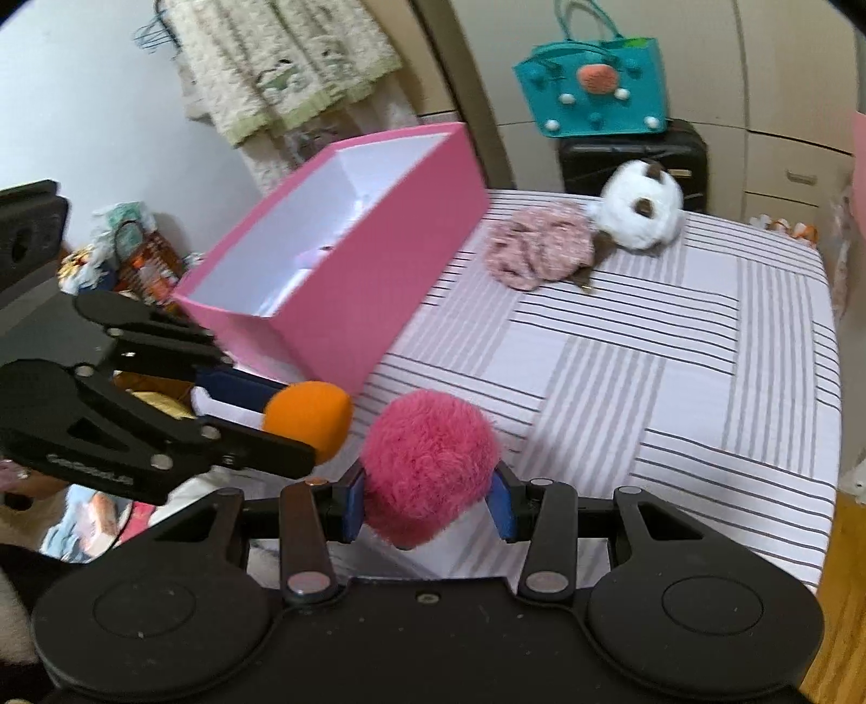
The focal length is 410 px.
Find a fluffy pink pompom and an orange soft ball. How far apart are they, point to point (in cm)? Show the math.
Fluffy pink pompom: pixel (431, 450), depth ≈ 12.3 cm
Orange soft ball: pixel (311, 411), depth ≈ 16.9 cm
Difference across the image ≈ 5.2 cm
Depth difference = 16.9 - 12.3 = 4.6 cm
Total distance = sqrt(difference across the image^2 + depth difference^2) = sqrt(5.2^2 + 4.6^2) = 6.9 cm
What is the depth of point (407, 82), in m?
1.063
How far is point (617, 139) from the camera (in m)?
0.693
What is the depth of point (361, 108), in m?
1.071
